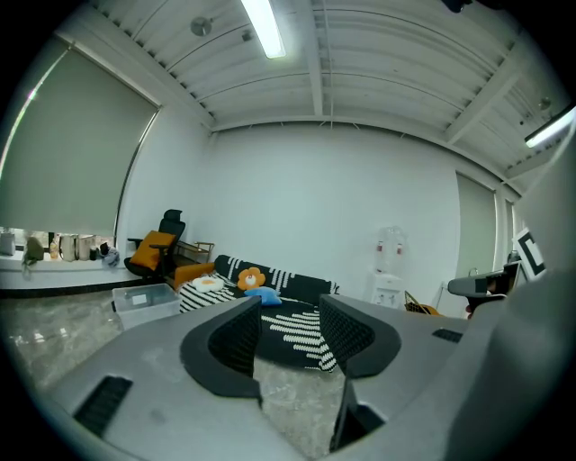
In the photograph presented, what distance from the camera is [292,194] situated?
5.332 ft

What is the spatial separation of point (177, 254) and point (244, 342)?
8.244 ft

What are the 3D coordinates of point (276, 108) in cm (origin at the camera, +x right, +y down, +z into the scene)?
(-21.4, -184.7, 162.6)

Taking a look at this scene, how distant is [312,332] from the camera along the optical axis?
862 mm

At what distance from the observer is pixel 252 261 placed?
5.439 feet

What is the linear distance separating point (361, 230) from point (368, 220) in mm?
142

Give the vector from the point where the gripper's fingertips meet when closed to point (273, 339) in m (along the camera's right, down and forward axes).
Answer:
(-0.129, 0.686, 0.668)

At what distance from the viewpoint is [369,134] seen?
1463 millimetres

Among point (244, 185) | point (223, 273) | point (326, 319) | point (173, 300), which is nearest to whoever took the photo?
point (326, 319)

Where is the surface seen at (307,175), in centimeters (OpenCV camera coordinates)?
(20.2, -69.7, 160.5)

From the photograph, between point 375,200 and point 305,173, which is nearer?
point 375,200

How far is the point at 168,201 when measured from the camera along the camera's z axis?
1.578 metres

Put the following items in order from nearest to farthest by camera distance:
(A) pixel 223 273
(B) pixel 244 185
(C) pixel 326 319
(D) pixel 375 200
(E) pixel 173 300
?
(C) pixel 326 319
(E) pixel 173 300
(D) pixel 375 200
(A) pixel 223 273
(B) pixel 244 185

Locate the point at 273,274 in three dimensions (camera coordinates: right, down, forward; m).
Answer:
(-0.204, 0.491, 1.511)

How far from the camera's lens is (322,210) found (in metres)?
1.526

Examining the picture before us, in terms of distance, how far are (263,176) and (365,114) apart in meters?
1.653

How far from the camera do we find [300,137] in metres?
1.682

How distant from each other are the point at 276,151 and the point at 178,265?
2.047 m

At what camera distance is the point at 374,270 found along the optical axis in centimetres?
125.4

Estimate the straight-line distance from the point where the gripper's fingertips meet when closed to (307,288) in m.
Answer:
1.414

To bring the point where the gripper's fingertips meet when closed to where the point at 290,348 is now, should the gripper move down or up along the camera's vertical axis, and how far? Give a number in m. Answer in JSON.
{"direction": "down", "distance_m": 0.706}

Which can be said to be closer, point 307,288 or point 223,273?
point 307,288

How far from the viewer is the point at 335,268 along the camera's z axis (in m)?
1.436

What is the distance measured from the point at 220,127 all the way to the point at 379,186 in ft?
8.663

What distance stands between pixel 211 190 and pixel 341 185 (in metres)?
1.890

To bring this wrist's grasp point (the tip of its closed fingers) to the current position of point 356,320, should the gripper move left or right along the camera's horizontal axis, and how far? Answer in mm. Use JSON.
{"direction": "right", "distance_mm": 24}

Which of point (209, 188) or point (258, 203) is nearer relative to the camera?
point (258, 203)
